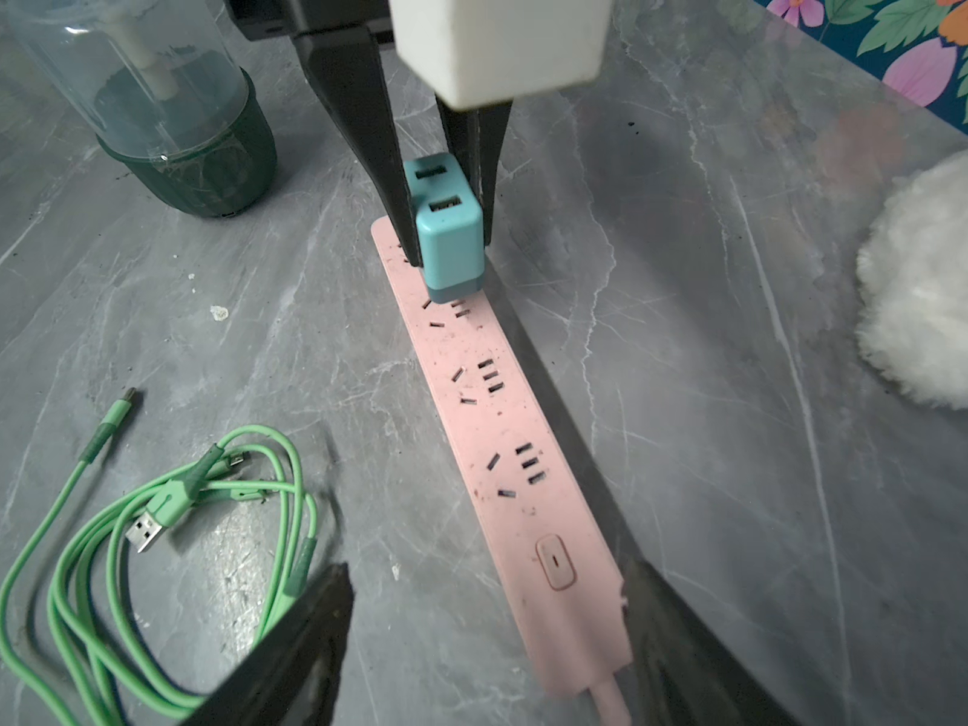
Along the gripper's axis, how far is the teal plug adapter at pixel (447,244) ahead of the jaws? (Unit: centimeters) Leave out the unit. 9.4
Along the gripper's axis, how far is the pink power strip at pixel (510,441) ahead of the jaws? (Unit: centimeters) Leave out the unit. 7.9
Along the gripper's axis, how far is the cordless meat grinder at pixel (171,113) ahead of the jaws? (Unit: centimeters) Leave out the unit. 18.2
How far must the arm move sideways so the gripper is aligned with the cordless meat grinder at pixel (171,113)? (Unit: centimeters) left 16.4
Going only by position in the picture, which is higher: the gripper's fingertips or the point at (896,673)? The gripper's fingertips
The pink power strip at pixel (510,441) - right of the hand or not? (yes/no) Yes
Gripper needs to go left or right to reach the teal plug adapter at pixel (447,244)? left
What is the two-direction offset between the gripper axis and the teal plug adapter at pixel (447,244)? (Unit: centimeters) left 1.2; up 5.3
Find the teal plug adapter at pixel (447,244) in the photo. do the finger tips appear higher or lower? Lower
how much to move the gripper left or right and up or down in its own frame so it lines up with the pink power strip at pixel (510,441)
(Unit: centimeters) right 1.4; down 2.2
